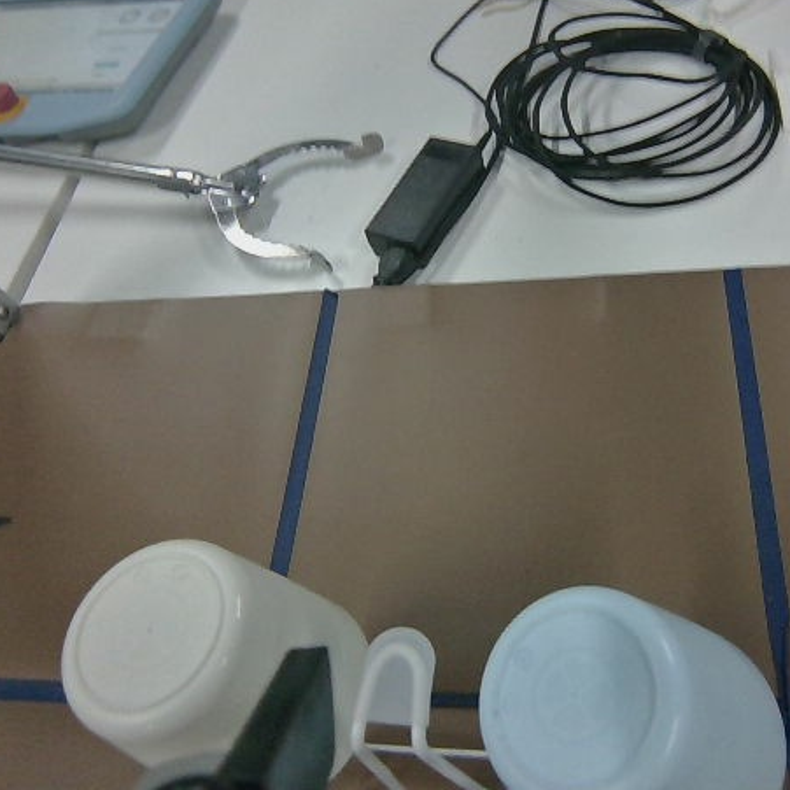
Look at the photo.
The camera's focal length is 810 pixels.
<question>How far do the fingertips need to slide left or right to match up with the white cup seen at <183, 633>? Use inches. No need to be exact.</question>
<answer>Something like 4 in left.</answer>
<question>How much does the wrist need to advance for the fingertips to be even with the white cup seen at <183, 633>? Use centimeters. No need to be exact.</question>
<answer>Something like 6 cm.</answer>
